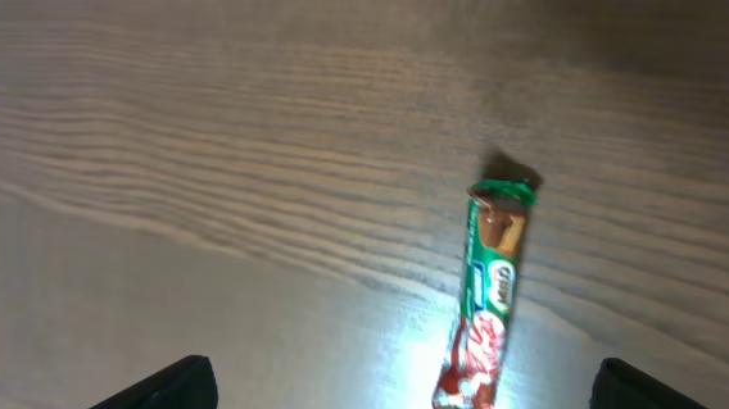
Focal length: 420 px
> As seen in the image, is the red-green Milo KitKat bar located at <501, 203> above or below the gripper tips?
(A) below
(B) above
(B) above
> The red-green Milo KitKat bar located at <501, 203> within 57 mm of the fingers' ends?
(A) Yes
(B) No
(B) No
